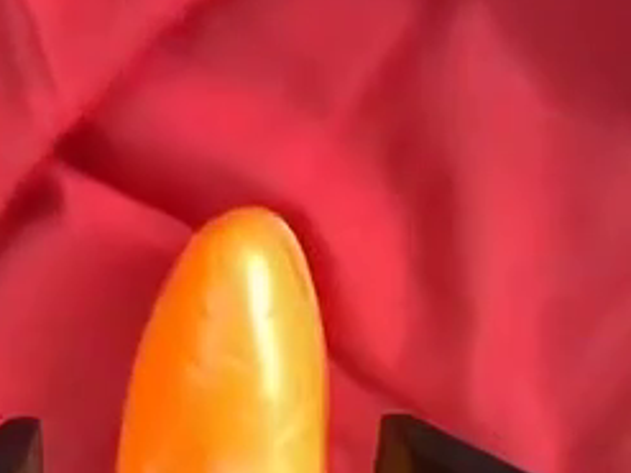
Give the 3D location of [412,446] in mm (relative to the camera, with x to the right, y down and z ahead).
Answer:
(11, 24, 96)

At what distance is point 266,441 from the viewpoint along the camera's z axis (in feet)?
0.449

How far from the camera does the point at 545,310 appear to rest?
16.5cm

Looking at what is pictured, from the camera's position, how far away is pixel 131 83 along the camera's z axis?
14.9 centimetres

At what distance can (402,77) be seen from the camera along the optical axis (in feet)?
0.516

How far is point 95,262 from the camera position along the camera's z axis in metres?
0.156

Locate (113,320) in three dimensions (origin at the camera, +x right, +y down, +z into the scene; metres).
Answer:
(-0.040, 0.017, 0.160)

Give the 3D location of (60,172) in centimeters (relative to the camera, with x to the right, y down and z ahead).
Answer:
(-4.7, -1.2, 15.0)

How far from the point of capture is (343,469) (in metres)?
0.169

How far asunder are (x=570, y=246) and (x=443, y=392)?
1.38 inches

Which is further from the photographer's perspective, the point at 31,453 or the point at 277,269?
the point at 277,269

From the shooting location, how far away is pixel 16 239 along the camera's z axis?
0.151m

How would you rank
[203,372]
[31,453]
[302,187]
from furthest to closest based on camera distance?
1. [302,187]
2. [203,372]
3. [31,453]

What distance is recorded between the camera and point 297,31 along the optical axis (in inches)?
6.07

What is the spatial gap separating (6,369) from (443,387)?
0.086 meters

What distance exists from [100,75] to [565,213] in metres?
0.087

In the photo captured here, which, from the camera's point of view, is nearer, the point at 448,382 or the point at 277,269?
the point at 277,269

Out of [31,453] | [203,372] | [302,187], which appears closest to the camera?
[31,453]

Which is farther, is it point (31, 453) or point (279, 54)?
point (279, 54)

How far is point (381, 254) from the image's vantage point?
159mm

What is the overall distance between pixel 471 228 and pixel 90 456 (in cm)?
8.8

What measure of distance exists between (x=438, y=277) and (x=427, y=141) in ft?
0.081

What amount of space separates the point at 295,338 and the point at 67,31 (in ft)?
0.216
